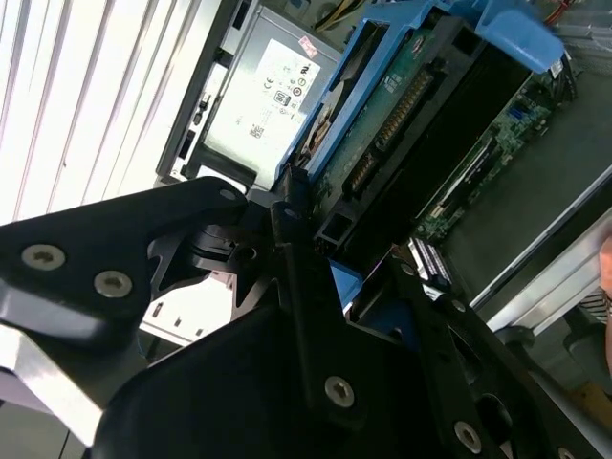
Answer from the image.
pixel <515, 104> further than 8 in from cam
yes
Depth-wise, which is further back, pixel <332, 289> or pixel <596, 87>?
I'd go with pixel <596, 87>.
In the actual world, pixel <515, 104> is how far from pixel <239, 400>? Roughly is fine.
Approximately 19 in.
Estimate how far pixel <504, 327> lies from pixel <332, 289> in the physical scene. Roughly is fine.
About 26 in.
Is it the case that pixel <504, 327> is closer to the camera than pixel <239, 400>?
no
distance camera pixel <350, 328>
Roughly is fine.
The depth is 3 in.
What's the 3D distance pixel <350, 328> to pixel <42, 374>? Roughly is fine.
I get 2 in.
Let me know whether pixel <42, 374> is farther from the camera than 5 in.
no
